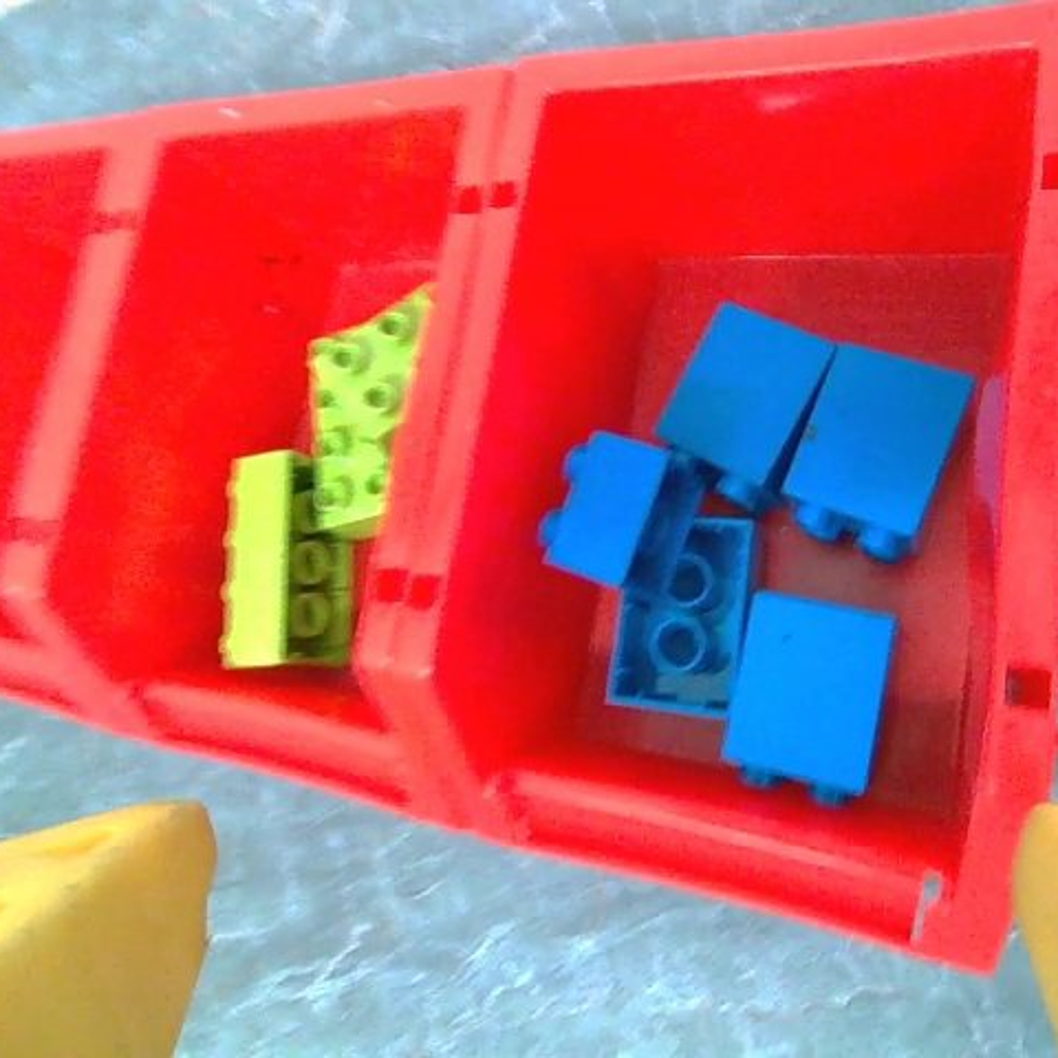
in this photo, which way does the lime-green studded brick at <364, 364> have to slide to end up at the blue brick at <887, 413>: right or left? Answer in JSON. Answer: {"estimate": "right"}
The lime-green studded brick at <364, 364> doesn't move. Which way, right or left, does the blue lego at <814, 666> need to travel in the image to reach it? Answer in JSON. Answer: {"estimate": "left"}
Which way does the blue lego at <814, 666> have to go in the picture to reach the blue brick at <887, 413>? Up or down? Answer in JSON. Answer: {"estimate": "up"}
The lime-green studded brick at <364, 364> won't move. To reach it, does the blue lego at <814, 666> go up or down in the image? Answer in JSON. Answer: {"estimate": "up"}
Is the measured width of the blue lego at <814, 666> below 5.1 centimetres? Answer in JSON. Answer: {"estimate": true}
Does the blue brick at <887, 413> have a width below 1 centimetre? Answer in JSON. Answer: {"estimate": false}
